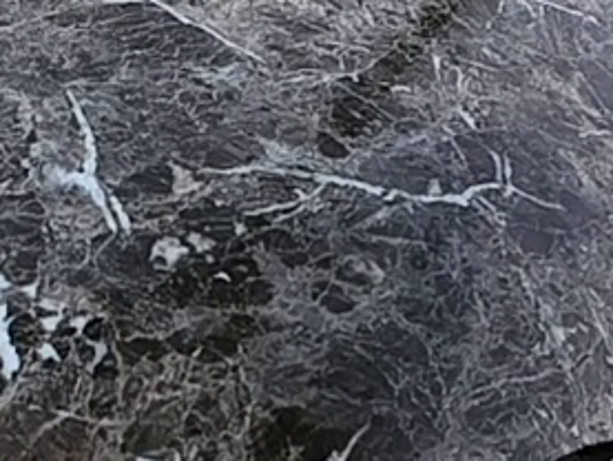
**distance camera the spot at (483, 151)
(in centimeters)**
42.2 cm.

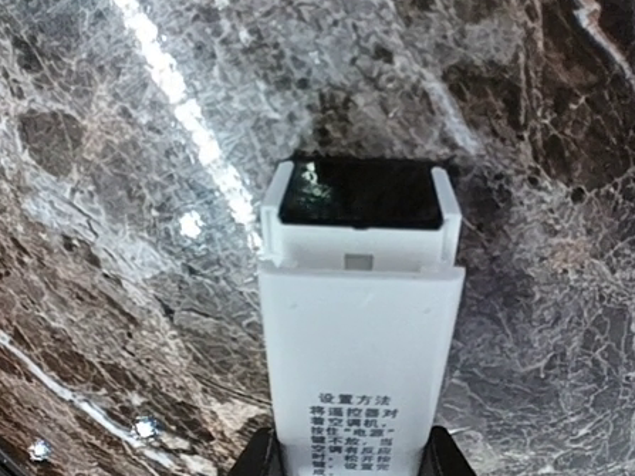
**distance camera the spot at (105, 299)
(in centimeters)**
11.3 cm.

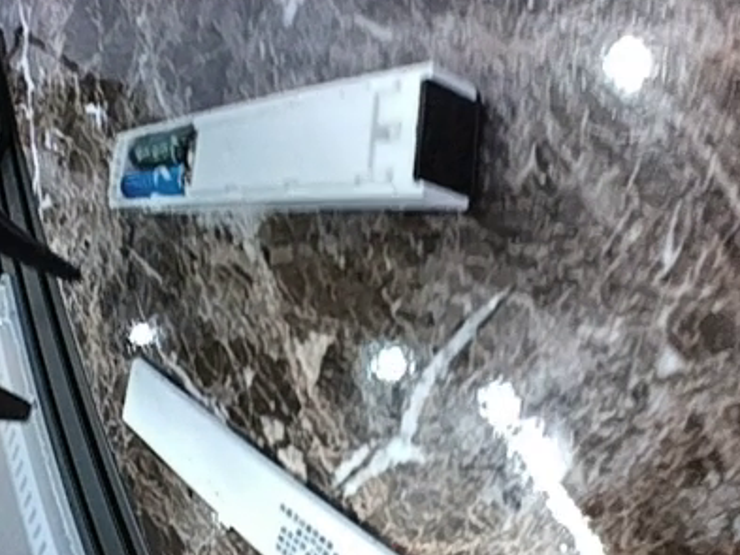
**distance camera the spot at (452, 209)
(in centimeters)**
15.6 cm.

